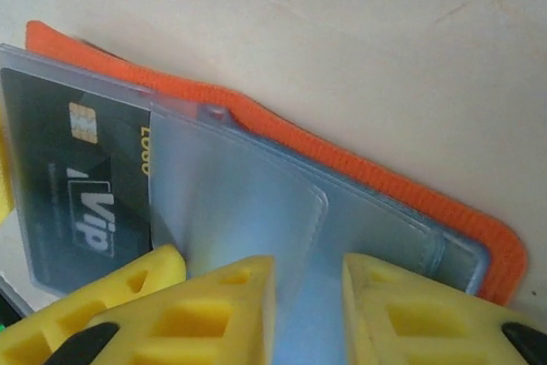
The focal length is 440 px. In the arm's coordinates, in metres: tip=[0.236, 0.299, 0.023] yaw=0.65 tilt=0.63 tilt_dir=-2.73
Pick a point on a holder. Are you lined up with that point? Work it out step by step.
Holder: pixel (249, 186)
Spot straight below the gripper: (324, 260)
Offset right in the image ~ -0.020 m
Offset up in the image ~ 0.014 m
Image right, in the arm's axes = (cos(yaw), sin(yaw)) = (cos(0.65), sin(0.65)) = (0.796, 0.605)
Image up, in the arm's axes = (-sin(yaw), cos(yaw)) = (-0.605, 0.796)
Move = offset right * image right + offset up * image up = -0.020 * (0.796, 0.605) + 0.014 * (-0.605, 0.796) = (-0.024, -0.001) m
Target = tip + move = (0.236, 0.299) + (-0.024, -0.001) = (0.212, 0.298) m
Length of the move = sqrt((-0.024)**2 + (-0.001)**2) = 0.024 m
Lined up (within 0.02 m)? 0.024 >= 0.02, so no
